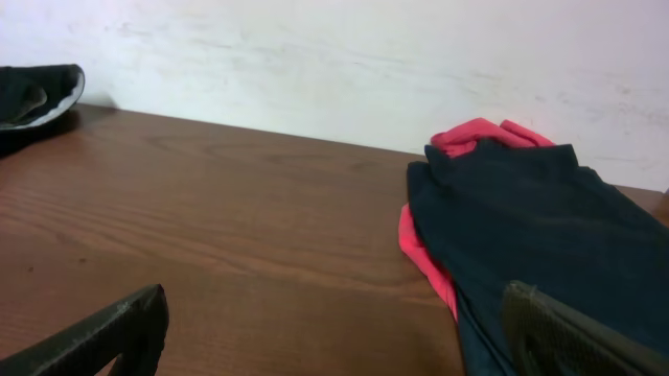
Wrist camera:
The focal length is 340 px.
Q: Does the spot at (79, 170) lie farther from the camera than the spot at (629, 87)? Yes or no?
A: no
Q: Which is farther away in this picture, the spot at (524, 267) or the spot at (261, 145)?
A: spot at (261, 145)
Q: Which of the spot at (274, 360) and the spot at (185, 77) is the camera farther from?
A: spot at (185, 77)
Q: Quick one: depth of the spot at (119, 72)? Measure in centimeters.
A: 60.5
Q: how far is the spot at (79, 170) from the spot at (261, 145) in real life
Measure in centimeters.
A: 25.5
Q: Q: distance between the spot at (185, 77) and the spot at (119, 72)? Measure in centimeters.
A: 12.5
